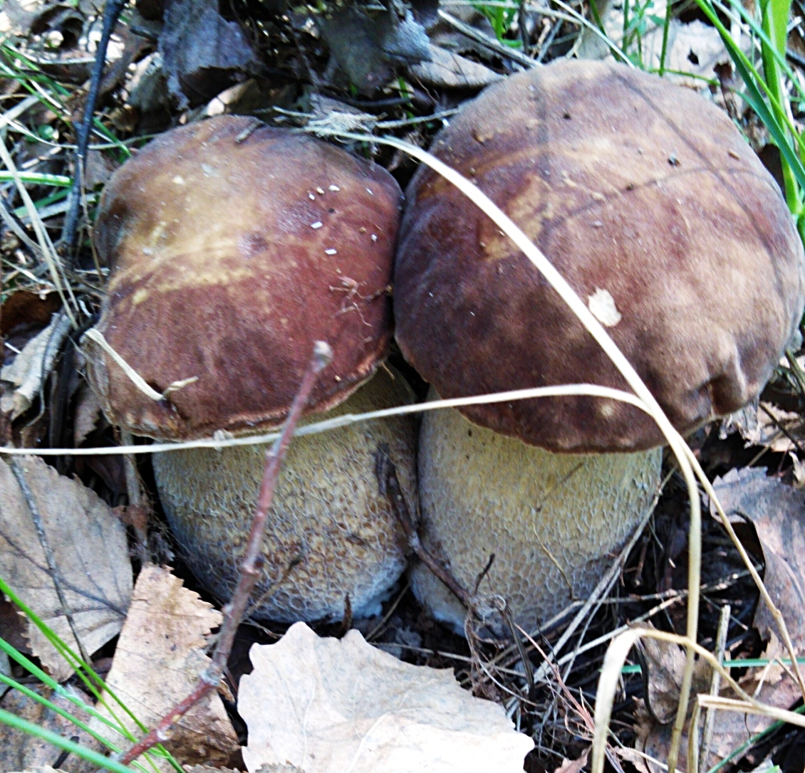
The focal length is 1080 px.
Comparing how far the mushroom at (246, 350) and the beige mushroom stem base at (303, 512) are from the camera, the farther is the beige mushroom stem base.
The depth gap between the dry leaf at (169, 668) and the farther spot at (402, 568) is 5.3 cm.
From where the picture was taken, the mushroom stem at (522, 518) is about 26.4 cm away.
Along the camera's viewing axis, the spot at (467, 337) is 22.2 cm out.
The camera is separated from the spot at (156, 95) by 30.4 cm.
